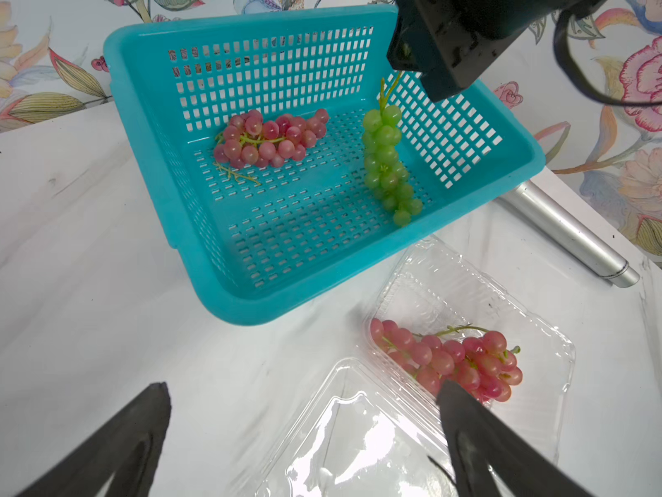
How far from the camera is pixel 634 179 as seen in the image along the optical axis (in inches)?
18.51

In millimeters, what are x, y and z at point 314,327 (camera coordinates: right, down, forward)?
(-17, 69, 264)

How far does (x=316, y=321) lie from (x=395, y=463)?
0.408ft

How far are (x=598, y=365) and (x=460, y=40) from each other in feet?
1.219

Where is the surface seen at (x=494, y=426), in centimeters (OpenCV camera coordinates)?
(4.2, 4.3, 7.7)

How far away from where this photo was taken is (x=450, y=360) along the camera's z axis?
24.7 cm

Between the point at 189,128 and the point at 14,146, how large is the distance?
169mm

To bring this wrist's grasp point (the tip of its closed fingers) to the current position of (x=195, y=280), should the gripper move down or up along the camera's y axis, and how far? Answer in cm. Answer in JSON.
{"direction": "up", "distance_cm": 3.2}

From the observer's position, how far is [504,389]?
26.9cm

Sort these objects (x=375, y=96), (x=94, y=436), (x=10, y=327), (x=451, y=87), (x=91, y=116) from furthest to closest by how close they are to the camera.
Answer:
(x=375, y=96)
(x=91, y=116)
(x=10, y=327)
(x=451, y=87)
(x=94, y=436)

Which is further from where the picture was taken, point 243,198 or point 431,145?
point 431,145

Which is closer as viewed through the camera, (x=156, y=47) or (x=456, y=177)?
(x=156, y=47)

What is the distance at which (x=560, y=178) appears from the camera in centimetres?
52.9

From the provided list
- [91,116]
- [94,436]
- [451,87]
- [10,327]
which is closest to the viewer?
[94,436]

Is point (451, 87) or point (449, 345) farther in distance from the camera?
point (449, 345)

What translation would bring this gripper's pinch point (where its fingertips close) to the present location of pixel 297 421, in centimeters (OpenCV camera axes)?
(-1.9, 8.4, 13.3)

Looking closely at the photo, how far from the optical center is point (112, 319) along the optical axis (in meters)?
0.217

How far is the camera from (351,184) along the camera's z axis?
345mm

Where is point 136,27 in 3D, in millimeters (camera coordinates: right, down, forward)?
(-164, -174, 216)

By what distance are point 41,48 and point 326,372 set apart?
1.284ft

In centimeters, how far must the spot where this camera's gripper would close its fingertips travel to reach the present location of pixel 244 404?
15.7

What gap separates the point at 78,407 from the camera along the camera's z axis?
189 mm

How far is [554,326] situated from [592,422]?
0.293ft

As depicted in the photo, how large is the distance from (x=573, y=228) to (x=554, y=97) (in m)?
0.237

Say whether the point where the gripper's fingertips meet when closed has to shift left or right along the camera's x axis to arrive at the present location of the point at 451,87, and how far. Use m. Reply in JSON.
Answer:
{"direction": "right", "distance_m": 0.076}

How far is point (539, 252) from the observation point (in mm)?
391

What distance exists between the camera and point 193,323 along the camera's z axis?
0.235 metres
